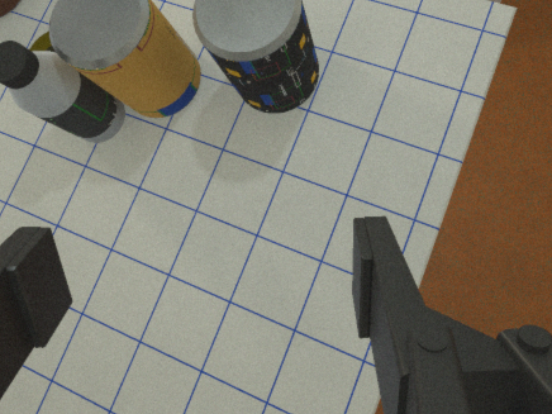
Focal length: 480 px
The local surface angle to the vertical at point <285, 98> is 0 degrees.
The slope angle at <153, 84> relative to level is 90 degrees.
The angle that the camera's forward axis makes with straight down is 14 degrees.
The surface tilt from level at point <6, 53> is 0 degrees.
